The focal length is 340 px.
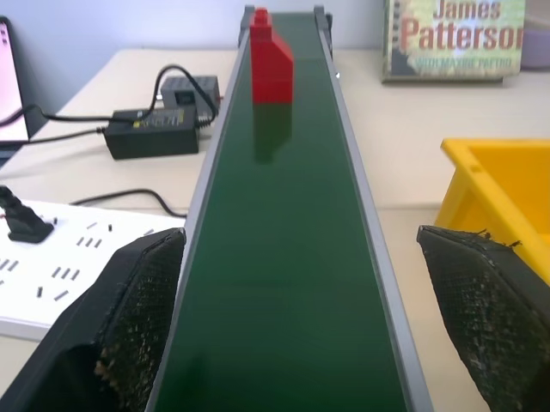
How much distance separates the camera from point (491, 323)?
70 millimetres

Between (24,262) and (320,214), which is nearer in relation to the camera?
(320,214)

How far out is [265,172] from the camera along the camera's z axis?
0.657 feet

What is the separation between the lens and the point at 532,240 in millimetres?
144

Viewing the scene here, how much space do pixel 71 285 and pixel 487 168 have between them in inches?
10.37

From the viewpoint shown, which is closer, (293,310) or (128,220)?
(293,310)

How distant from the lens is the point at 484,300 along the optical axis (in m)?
0.07

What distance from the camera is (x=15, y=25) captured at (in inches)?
24.25

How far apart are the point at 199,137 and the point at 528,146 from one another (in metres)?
0.30

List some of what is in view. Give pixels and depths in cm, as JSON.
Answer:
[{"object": "power strip", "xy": [59, 265], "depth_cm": 21.2}, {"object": "block", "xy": [271, 56], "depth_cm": 24.5}]

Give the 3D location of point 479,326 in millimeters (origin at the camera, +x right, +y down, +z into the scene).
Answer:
(45, 26, 74)

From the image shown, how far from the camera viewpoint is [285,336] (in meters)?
0.12

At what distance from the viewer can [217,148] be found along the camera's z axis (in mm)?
222

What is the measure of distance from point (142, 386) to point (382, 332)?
87 millimetres

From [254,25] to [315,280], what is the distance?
0.604ft

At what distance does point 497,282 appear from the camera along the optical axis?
67mm

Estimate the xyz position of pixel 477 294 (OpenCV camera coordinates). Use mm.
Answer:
(45, 19, 74)
